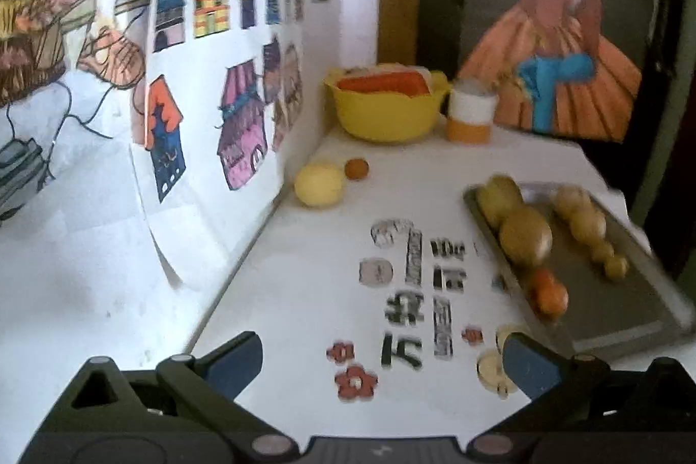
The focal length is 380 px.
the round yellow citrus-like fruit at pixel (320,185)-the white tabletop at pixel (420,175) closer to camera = the round yellow citrus-like fruit
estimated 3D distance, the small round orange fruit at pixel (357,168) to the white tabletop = 93 millimeters
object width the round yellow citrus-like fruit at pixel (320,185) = 64 millimeters
